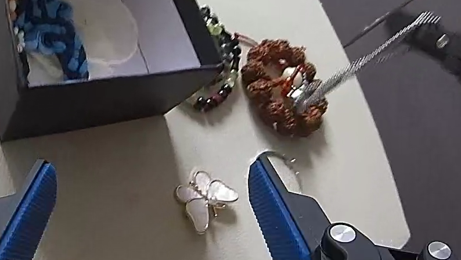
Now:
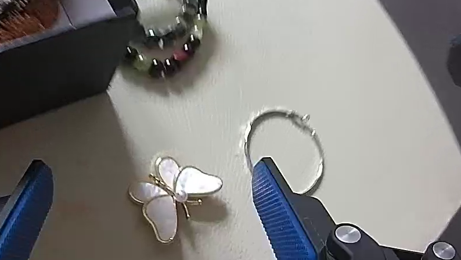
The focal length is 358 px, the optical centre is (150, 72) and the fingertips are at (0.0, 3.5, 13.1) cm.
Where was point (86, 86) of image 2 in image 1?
[155, 110]
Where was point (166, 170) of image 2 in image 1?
[201, 180]
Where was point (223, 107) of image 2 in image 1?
[241, 142]
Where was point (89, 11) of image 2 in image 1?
[168, 55]
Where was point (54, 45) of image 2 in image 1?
[150, 80]
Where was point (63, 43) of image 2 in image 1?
[158, 79]
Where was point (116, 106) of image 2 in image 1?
[170, 127]
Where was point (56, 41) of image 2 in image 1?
[154, 77]
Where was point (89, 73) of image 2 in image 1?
[162, 102]
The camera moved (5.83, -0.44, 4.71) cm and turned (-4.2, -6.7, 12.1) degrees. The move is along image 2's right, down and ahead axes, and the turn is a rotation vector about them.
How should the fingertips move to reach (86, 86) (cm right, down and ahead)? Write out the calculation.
Same point in image 1: (155, 110)
Lens distortion: small
With the camera's turn undone = (155, 110) rotated by (4.2, 6.7, -12.1) degrees = (202, 78)
Disparity in x = 202 − 86 = 116 px
Pixels from centre = 202 − 150 = 52 px
Depth = (focal length × move right − pixels from centre × move ahead) ÷ disparity = (358 × 5.83 − 52 × 4.71) ÷ 116 = (2087.14 − 244.92) ÷ 116 = 1842.22 ÷ 116 = 15.9 cm
Right of the camera = (x − centre x) × depth ÷ focal length = (86 − 150) × 15.9 ÷ 358 = -2.8 cm
Down from the camera = (y − centre y) × depth ÷ focal length = (86 − 72) × 15.9 ÷ 358 = 0.6 cm
Offset = (right, down, depth) − fingertips = (-2.8, 0.6, 15.9) − (0.0, 3.5, 13.1) = (-2.8, -2.9, 2.8) cm
Between the fingers? no
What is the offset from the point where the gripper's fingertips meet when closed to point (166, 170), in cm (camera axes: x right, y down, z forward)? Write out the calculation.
Same point in image 1: (201, 180)
Lens distortion: small
With the camera's turn undone = (201, 180) rotated by (4.2, 6.7, -12.1) degrees = (262, 137)
Disparity in x = 262 − 166 = 96 px
Pixels from centre = 262 − 150 = 112 px
Depth = (focal length × move right − pixels from centre × move ahead) ÷ disparity = (358 × 5.83 − 112 × 4.71) ÷ 96 = (2087.14 − 527.52) ÷ 96 = 1559.62 ÷ 96 = 16.2 cm
Right of the camera = (x − centre x) × depth ÷ focal length = (166 − 150) × 16.2 ÷ 358 = 0.7 cm
Down from the camera = (y − centre y) × depth ÷ focal length = (170 − 72) × 16.2 ÷ 358 = 4.4 cm
Offset = (right, down, depth) − fingertips = (0.7, 4.4, 16.2) − (0.0, 3.5, 13.1) = (0.7, 0.9, 3.1) cm
Between the fingers? no
